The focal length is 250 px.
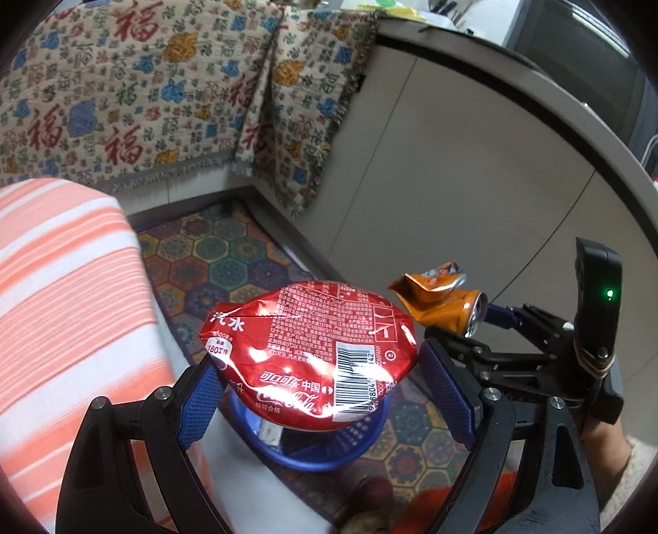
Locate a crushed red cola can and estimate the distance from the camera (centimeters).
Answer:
[309, 355], 9.5 centimeters

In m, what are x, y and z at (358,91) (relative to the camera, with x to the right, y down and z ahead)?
(0.077, -0.439, 0.497)

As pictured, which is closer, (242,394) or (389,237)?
(242,394)

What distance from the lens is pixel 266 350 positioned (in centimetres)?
9.3

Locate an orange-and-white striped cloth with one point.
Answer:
(62, 312)

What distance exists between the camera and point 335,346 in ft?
0.33

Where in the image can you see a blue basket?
(321,456)

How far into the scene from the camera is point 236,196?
973 mm

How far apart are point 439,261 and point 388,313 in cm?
46.0

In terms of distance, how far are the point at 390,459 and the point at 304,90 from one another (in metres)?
0.98

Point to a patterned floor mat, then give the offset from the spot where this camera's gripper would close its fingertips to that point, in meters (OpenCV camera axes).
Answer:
(230,263), offset (-0.313, -0.064, 0.659)

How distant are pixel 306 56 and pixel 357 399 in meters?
0.75

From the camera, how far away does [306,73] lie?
1.681 feet

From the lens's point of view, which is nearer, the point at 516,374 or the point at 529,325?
the point at 516,374

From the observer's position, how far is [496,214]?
1.300 ft

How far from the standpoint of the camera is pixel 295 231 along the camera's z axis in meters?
0.86

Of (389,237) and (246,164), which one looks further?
(246,164)

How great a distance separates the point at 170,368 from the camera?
133 mm

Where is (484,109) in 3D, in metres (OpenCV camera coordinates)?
(0.293, -0.304, 0.330)

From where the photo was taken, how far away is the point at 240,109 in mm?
650

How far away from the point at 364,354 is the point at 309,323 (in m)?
0.03
